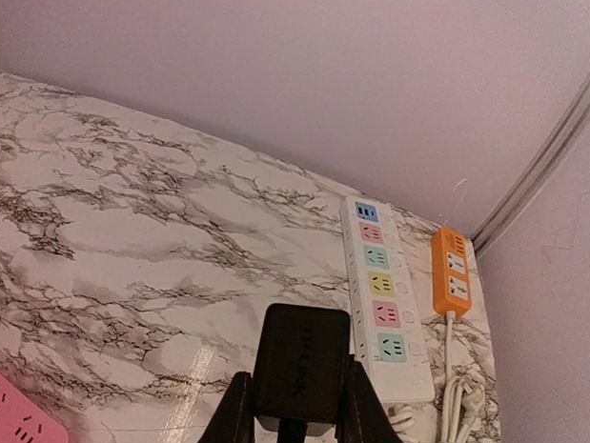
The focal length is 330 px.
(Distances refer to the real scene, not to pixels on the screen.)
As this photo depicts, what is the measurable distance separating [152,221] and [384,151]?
0.371 meters

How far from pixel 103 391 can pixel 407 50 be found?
0.546 m

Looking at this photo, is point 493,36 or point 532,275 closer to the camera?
point 493,36

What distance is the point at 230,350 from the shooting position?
0.990 feet

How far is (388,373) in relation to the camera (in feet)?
0.984

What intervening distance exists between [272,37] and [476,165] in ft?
1.280

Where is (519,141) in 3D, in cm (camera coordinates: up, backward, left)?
(13.2, -45.2, -37.7)

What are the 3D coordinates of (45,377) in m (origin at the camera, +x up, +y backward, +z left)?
(-0.142, -0.214, 0.224)

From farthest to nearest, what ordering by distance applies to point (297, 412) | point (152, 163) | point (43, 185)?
point (152, 163) → point (43, 185) → point (297, 412)

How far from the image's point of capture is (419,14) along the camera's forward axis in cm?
37.3

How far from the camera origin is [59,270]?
290mm

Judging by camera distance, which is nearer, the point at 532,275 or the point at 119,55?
the point at 532,275

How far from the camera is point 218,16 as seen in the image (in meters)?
0.425

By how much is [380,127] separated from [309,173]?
142 mm

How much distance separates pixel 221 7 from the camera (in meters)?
0.414

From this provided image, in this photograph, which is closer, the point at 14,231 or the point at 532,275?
the point at 14,231

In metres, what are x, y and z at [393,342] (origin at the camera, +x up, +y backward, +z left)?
(-0.130, -0.328, -0.106)

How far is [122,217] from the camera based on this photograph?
1.206 feet

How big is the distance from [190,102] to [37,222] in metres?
0.325

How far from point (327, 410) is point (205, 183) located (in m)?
0.416

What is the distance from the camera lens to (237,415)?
0.228 ft

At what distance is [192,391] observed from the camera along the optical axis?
0.855ft

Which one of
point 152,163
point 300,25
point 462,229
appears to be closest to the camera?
point 300,25
